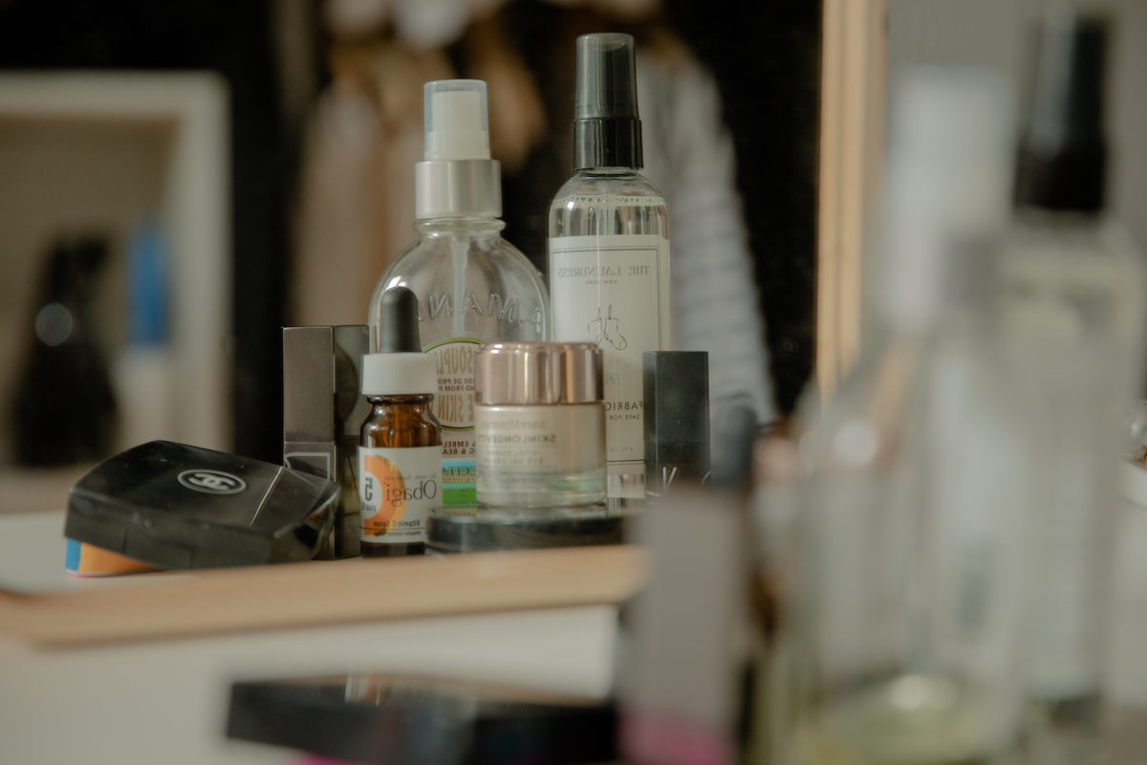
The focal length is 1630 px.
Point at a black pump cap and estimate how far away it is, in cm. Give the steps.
Position in the image: (1066, 119)
Edge pixels: (1056, 207), (1072, 12)
Apparent size = √((1072 − 1056)² + (207 − 12)²) = 196 px
Actual size ≈ 5.0 cm
Depth = focal length × actual size ÷ apparent size = 1630 × 5.0 ÷ 196 = 41.6 cm
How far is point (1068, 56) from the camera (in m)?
0.415
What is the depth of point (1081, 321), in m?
0.419
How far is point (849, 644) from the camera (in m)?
0.415
